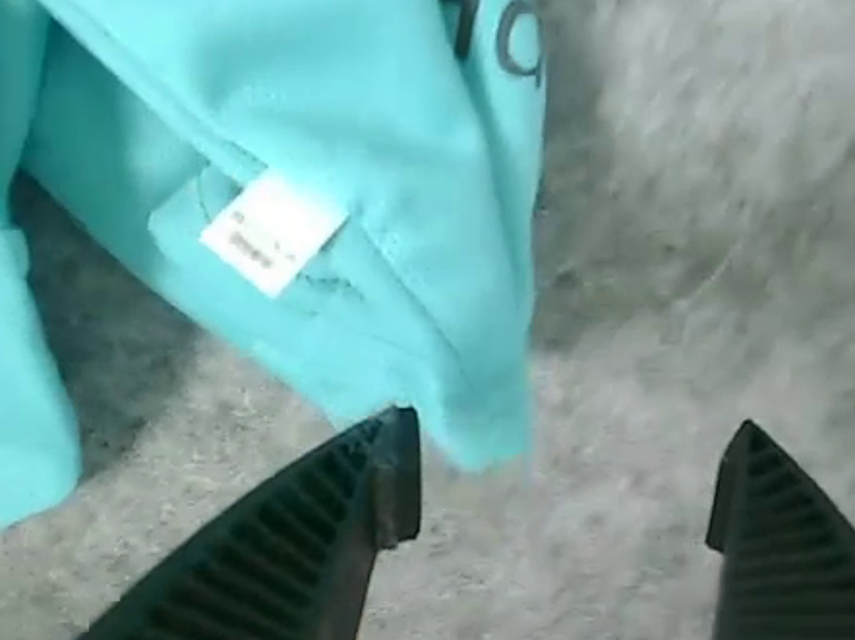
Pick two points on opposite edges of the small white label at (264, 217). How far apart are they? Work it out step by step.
Real span ≈ 1.6 cm
Edges: (238, 193), (311, 259)
Span in the image = sqrt((311 - 238)^2 + (259 - 193)^2) = 98 px
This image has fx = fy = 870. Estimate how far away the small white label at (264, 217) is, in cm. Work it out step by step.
Distance from the camera = focal length * real span / span in the image = 870 * 1.6 / 98 = 14.2 cm
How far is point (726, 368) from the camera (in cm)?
19.2
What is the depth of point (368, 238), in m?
0.145
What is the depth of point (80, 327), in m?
0.188
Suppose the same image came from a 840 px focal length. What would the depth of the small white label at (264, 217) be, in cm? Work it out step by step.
Distance from the camera = focal length * real span / span in the image = 840 * 1.6 / 98 = 13.7 cm
